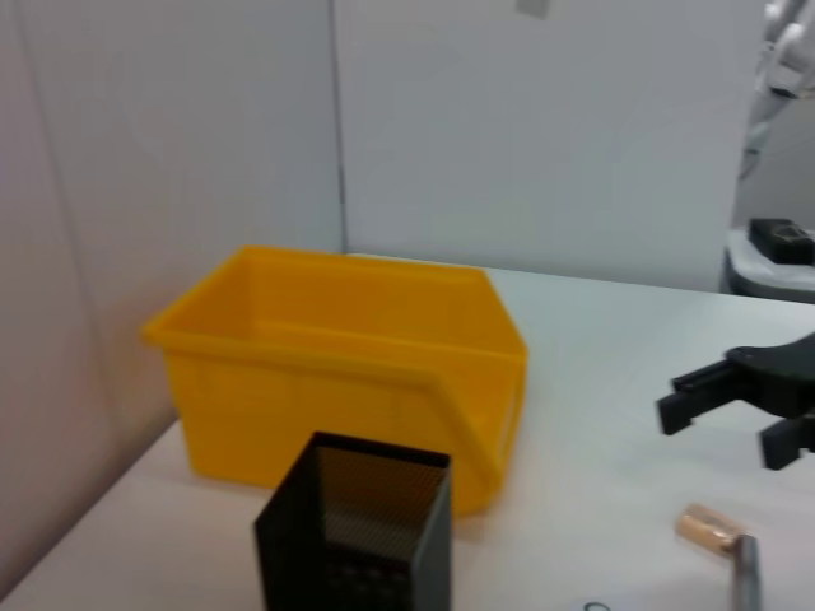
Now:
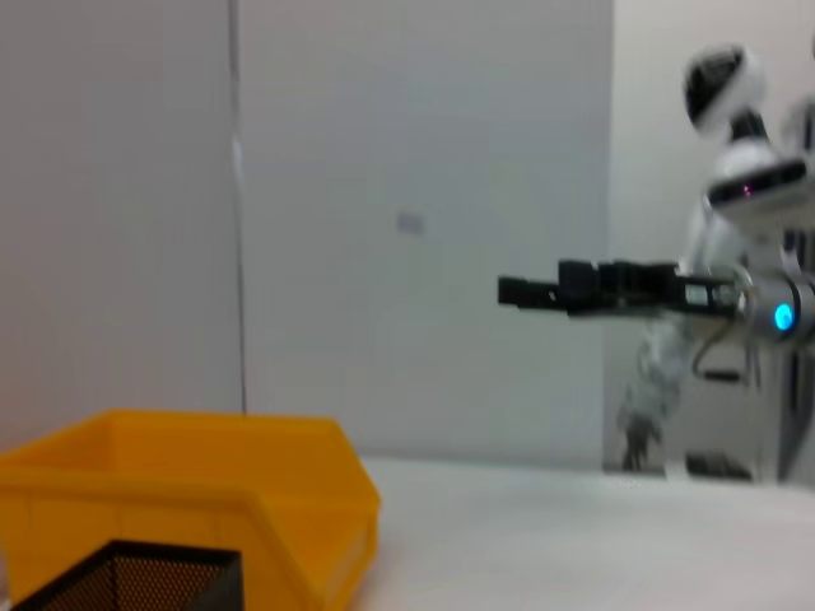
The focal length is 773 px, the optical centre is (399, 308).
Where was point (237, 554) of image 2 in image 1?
[448, 457]
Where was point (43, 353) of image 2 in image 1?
[170, 186]
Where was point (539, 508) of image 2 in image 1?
[662, 336]
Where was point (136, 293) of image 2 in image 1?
[247, 106]
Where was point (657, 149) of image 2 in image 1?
out of view
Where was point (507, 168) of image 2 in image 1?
out of view
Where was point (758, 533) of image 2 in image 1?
out of view
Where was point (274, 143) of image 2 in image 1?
out of view
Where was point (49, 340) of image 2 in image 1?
[174, 172]
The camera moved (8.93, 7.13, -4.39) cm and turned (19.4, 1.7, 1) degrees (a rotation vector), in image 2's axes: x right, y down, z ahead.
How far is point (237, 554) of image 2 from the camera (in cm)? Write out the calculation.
In image 1: (448, 457)
Lens distortion: small
With the camera's turn undone = (448, 457) rotated by (-19.4, -1.7, -1) degrees = (435, 759)
Disparity in y = 759 - 554 = 205 px
Pixels from centre = 759 - 308 = 451 px
Depth = (focal length · move down - pixels from centre · move ahead) / disparity = (773 · 7.13 - 451 · (-4.39)) / 205 = (5511.49 - (-1979.89)) / 205 = 7491.38 / 205 = 36.5 cm
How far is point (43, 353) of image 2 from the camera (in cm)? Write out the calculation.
In image 1: (170, 186)
Lens distortion: small
With the camera's turn undone = (170, 186) rotated by (-19.4, -1.7, -1) degrees = (144, 455)
Disparity in y = 455 - 353 = 102 px
Pixels from centre = 455 - 308 = 147 px
Depth = (focal length · move down - pixels from centre · move ahead) / disparity = (773 · 7.13 - 147 · (-4.39)) / 102 = (5511.49 - (-645.33)) / 102 = 6156.82 / 102 = 60.4 cm
